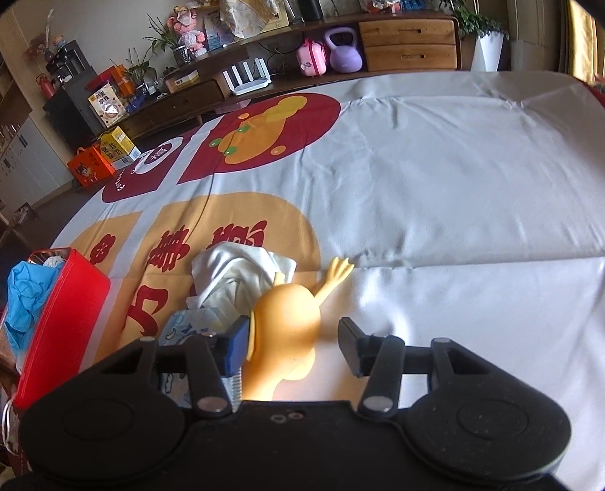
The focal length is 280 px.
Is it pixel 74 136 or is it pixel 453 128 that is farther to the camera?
pixel 74 136

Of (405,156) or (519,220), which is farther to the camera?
(405,156)

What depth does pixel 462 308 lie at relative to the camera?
0.151 metres

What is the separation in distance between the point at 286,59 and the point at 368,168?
1.698 meters

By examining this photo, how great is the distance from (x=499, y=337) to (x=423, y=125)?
0.249 meters

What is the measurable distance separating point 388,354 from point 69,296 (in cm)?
28.9

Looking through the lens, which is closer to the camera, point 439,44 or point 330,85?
point 330,85

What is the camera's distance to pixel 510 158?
0.702 ft

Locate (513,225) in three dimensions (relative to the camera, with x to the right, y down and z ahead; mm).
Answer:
(172, -26, 175)

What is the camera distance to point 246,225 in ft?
0.842

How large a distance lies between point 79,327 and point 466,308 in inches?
13.33

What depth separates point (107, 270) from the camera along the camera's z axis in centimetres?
28.6

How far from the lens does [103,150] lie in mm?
1671

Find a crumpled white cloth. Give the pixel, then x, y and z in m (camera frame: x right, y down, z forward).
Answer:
(238,272), at (-0.042, 0.010, 0.199)

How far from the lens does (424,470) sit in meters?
0.036

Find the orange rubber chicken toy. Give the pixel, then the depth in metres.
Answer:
(287, 332), 0.144 metres

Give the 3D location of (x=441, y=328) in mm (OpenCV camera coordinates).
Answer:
(87, 42, 149)

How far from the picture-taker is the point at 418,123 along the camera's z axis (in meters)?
0.282

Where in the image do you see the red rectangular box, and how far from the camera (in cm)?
(64, 324), 20.2 cm

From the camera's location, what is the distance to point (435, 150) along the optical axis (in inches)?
9.71
